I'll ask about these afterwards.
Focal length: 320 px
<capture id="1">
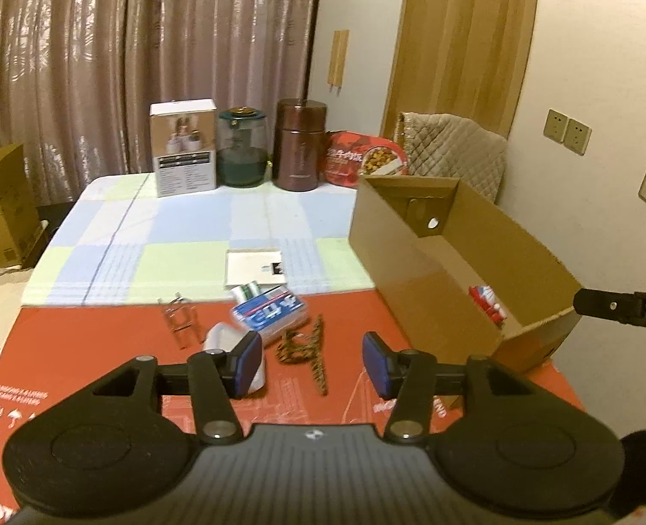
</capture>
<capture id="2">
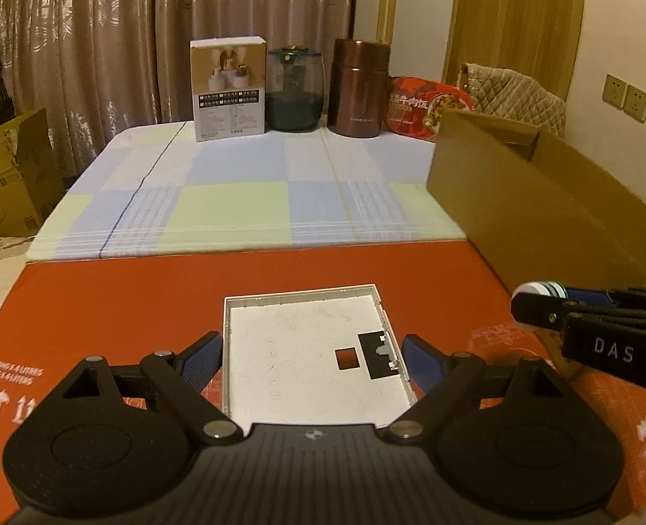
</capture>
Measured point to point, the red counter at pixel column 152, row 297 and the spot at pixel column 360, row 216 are 247 millimetres apart.
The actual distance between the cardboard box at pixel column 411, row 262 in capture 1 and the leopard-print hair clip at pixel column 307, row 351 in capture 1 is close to 160 millimetres.
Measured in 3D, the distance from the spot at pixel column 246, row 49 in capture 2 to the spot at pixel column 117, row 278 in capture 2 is 416 millimetres.
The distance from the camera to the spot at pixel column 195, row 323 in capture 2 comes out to 248 millimetres.
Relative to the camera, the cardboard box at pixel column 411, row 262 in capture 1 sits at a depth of 368 millimetres.
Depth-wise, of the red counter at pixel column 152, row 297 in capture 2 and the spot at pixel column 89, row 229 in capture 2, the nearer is the red counter at pixel column 152, row 297 in capture 2.
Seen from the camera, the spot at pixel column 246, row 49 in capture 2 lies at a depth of 441 millimetres.
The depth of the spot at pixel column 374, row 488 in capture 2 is 45 millimetres.
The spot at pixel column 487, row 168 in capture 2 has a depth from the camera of 305 millimetres.
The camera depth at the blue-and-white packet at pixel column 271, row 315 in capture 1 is 366 millimetres.
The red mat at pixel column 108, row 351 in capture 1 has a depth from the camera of 311 millimetres.
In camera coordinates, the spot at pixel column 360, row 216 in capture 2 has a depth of 379 millimetres.
